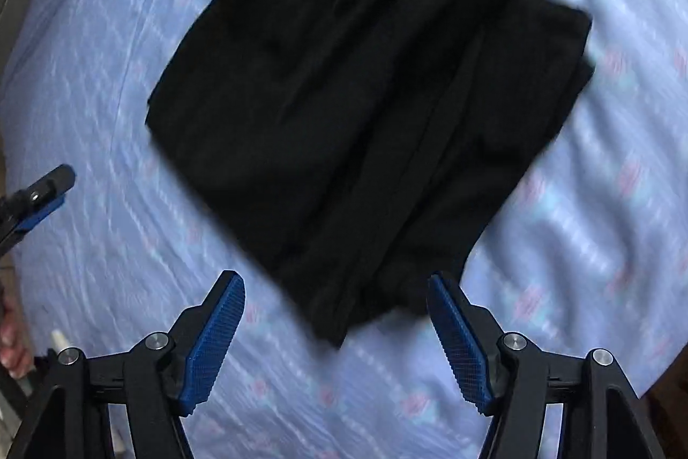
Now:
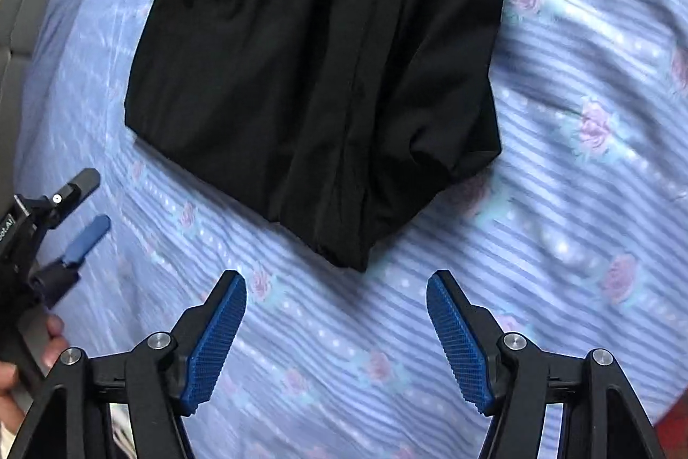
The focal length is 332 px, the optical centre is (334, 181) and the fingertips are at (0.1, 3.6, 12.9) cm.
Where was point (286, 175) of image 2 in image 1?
[298, 258]
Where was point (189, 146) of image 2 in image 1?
[213, 191]
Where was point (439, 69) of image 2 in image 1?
[442, 238]
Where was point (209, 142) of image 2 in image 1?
[233, 194]
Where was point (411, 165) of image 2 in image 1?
[389, 297]
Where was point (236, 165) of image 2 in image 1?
[255, 227]
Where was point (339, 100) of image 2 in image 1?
[359, 227]
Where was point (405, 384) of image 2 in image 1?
[343, 411]
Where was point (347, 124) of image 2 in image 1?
[361, 250]
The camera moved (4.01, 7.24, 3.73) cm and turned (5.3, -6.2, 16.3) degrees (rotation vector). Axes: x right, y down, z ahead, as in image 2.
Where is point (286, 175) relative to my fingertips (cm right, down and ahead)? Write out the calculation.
In image 1: (298, 258)
Lens distortion: small
Without the rotation = (298, 258) rotated by (-5.3, 6.2, -16.3) degrees = (361, 293)
Parallax in y = 293 - 175 = 118 px
Pixels from centre = 293 - 181 = 112 px
Depth = (focal length × move down - pixels from centre × move ahead) / parallax = (332 × 7.24 - 112 × 3.73) / 118 = (2403.68 - 417.76) / 118 = 1985.92 / 118 = 16.8 cm
Right of the camera = (x - centre x) × depth / focal length = (286 - 334) × 16.8 / 332 = -2.4 cm
Down from the camera = (y - centre y) × depth / focal length = (175 - 181) × 16.8 / 332 = -0.3 cm
Offset = (right, down, depth) - fingertips = (-2.4, -0.3, 16.8) - (0.1, 3.6, 12.9) = (-2.5, -3.9, 3.9) cm
Between the fingers? no
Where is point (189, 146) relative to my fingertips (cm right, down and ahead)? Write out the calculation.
In image 1: (213, 191)
Lens distortion: small
Without the rotation = (213, 191) rotated by (-5.3, 6.2, -16.3) degrees = (262, 249)
Parallax in y = 249 - 146 = 103 px
Pixels from centre = 249 - 181 = 68 px
Depth = (focal length × move down - pixels from centre × move ahead) / parallax = (332 × 7.24 - 68 × 3.73) / 103 = (2403.68 - 253.64) / 103 = 2150.04 / 103 = 20.9 cm
Right of the camera ≈ -9.8 cm
Down from the camera ≈ -2.4 cm
Offset = (right, down, depth) - fingertips = (-9.8, -2.4, 20.9) - (0.1, 3.6, 12.9) = (-9.9, -6.0, 8.0) cm
Between the fingers? no
